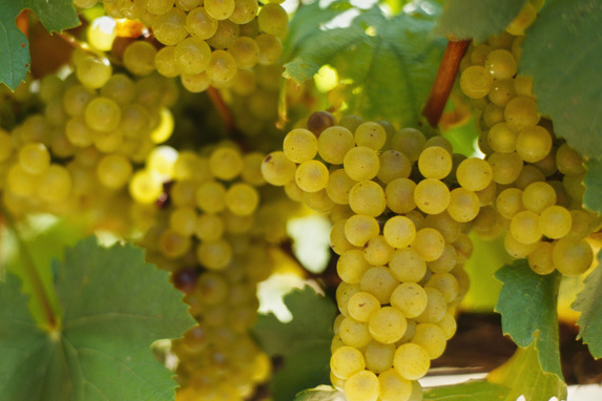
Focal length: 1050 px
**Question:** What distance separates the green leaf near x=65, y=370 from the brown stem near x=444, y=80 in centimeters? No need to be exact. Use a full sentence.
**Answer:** The actual distance between the green leaf near x=65, y=370 and the brown stem near x=444, y=80 is close to 22 centimetres.

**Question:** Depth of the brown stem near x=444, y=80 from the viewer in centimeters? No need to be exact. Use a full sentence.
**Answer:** Relative to the camera, the brown stem near x=444, y=80 sits at a depth of 44 centimetres.

